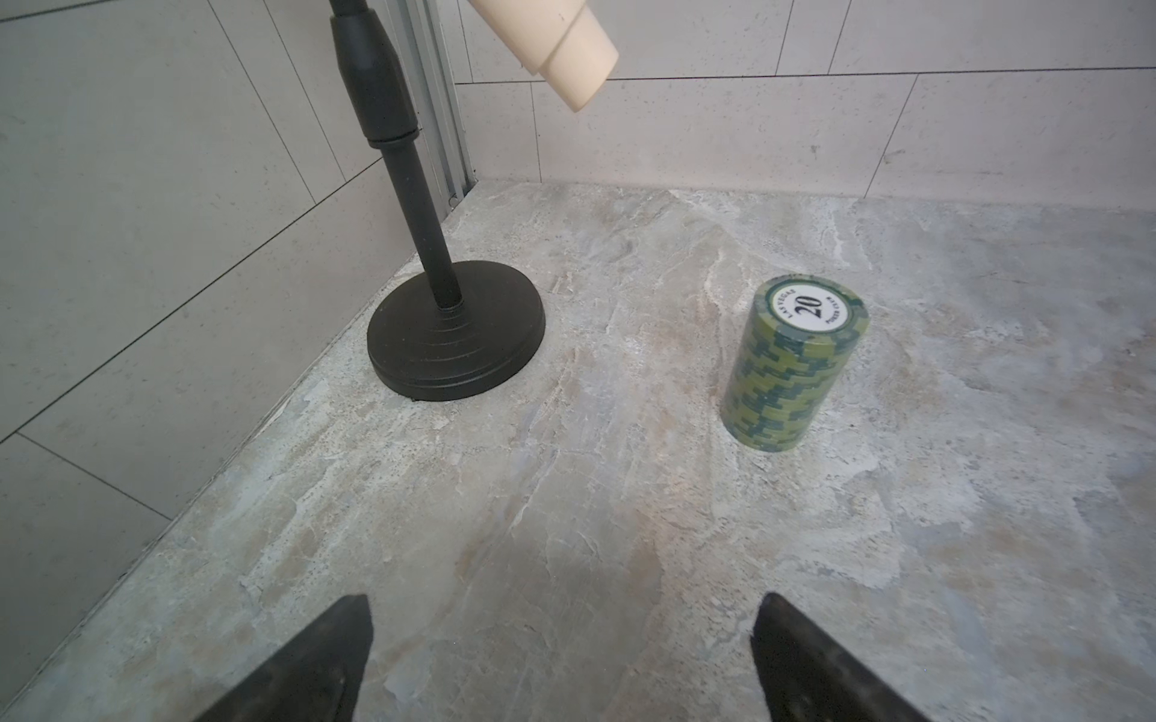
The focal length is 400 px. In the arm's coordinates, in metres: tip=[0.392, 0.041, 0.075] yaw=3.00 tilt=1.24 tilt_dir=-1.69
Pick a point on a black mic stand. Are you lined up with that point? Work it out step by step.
Black mic stand: at (454, 331)
Going straight down, the gripper lands at: (578, 670)
Error right in the image ≈ -0.068 m
Error up in the image ≈ 0.159 m
Image right, in the arm's axes = (cos(yaw), sin(yaw)) = (cos(3.00), sin(3.00)) = (-0.990, 0.141)
Image up, in the arm's axes = (-sin(yaw), cos(yaw)) = (-0.141, -0.990)
Move = error right * image right + error up * image up = -0.068 * (-0.990, 0.141) + 0.159 * (-0.141, -0.990) = (0.045, -0.167) m
Goal = tip + move = (0.392, 0.041) + (0.045, -0.167) = (0.437, -0.126) m
Length of the move = sqrt(0.045^2 + (-0.167)^2) = 0.173 m
Lined up (within 0.02 m)? 0.173 >= 0.02, so no
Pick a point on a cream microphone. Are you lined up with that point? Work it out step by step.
Cream microphone: at (551, 43)
Going straight down, the gripper lands at: (578, 670)
Error right in the image ≈ 0.005 m (measured in the arm's xy plane; from this camera angle, the point appears left of the landing spot)
Error up in the image ≈ 0.151 m
Image right, in the arm's axes = (cos(yaw), sin(yaw)) = (cos(3.00), sin(3.00)) = (-0.990, 0.141)
Image up, in the arm's axes = (-sin(yaw), cos(yaw)) = (-0.141, -0.990)
Move = error right * image right + error up * image up = 0.005 * (-0.990, 0.141) + 0.151 * (-0.141, -0.990) = (-0.026, -0.149) m
Goal = tip + move = (0.392, 0.041) + (-0.026, -0.149) = (0.366, -0.108) m
Length of the move = sqrt((-0.026)^2 + (-0.149)^2) = 0.151 m
Lined up (within 0.02 m)? 0.151 >= 0.02, so no
